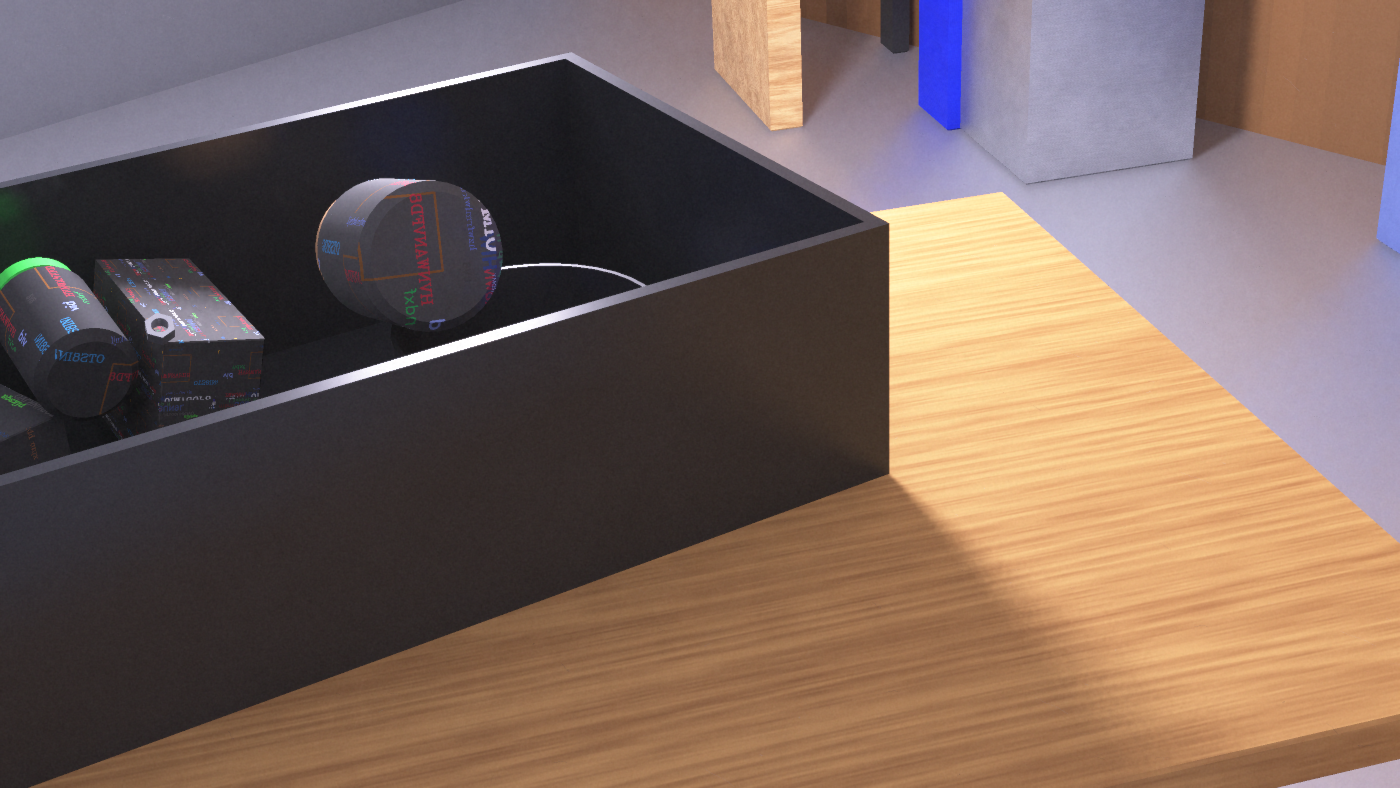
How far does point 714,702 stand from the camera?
101.6 centimetres

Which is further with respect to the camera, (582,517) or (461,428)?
(582,517)

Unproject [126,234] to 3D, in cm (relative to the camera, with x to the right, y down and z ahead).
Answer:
(-38.6, -10.7, 130.4)

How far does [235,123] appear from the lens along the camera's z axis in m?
3.70

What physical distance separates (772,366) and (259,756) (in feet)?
1.19

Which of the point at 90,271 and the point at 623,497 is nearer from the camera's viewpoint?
the point at 623,497

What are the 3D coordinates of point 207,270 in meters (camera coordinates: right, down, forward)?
(-0.341, -0.086, 1.344)

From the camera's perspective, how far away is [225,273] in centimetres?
135.2

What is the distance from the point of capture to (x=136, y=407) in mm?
1222

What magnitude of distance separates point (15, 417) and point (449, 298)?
27.9 cm

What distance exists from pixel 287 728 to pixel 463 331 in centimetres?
34.8

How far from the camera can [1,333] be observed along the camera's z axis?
3.897ft

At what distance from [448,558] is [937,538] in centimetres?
29.0

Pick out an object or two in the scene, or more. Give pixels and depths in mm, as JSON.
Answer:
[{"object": "nut", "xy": [156, 322], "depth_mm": 1169}]

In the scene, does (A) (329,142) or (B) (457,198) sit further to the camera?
(A) (329,142)

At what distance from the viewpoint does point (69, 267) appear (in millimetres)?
1292

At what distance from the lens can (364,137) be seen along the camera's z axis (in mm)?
1367

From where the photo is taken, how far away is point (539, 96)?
142.8 cm
